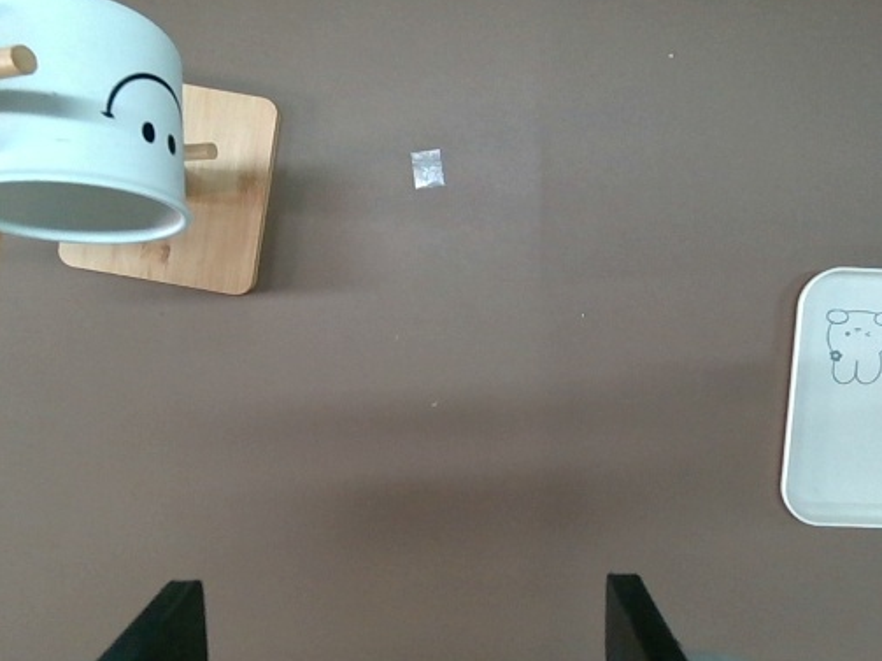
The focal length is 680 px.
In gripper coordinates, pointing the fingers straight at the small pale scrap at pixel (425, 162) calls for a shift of 1.3 cm to the left and 16.9 cm up.
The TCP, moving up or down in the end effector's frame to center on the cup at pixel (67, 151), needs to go 12.6 cm up.
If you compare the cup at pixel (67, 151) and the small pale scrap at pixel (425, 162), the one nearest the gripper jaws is the cup.
